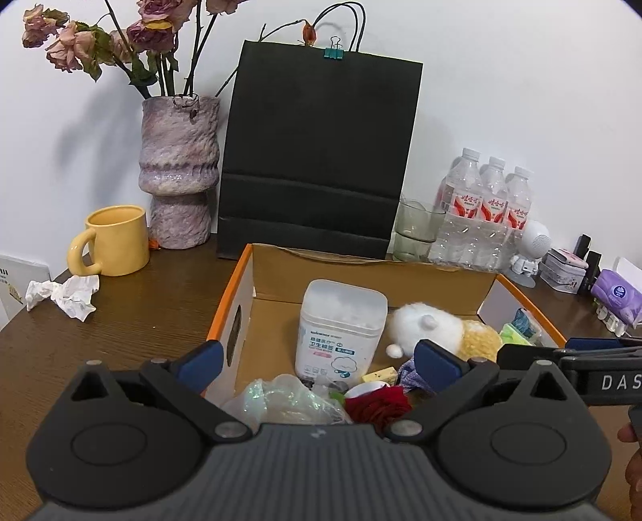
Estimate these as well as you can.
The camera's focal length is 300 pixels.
Give me the width of the white plastic jar at <341, 325>, please.
6.3 cm.
Give me the range from the camera to the black paper bag at <321, 160>.
39.1 cm.
The white plastic jar at <341, 325> is how far from the camera?
22.1 cm.
I want to know how far the orange-rimmed cardboard box at <237, 281> is from the yellow mug at <116, 241>.
21.6 cm.
